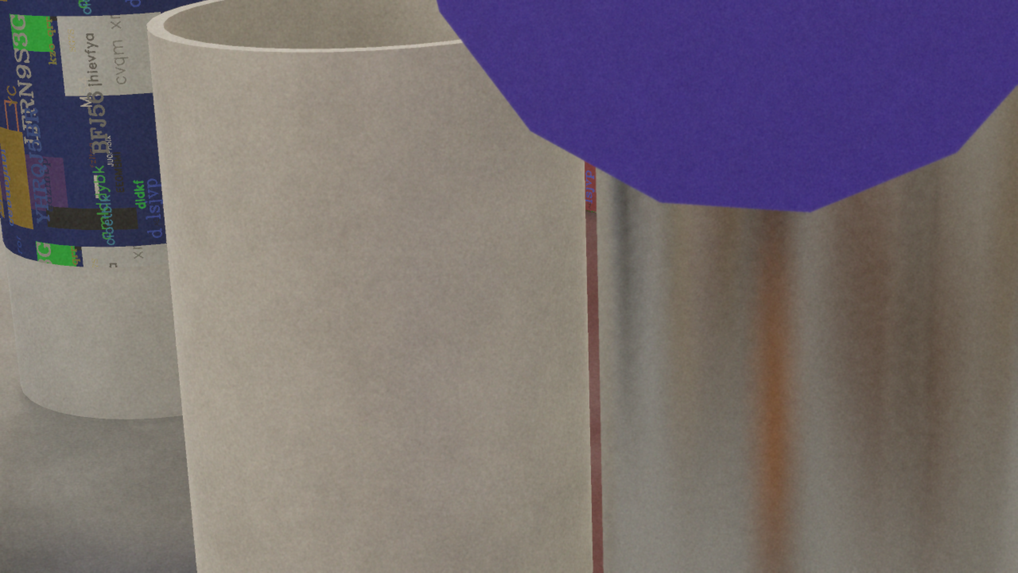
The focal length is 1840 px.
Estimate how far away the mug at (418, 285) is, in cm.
34.1
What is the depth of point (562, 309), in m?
0.339
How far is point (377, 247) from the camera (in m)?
0.314
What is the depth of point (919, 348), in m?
0.183
